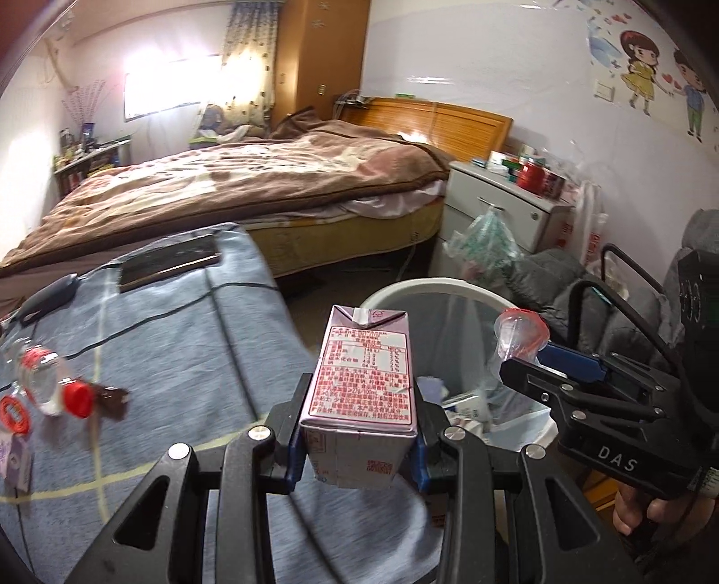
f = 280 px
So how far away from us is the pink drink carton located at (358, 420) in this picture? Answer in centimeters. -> 7.9
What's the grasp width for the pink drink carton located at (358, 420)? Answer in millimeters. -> 35
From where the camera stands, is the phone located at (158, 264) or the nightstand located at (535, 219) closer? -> phone
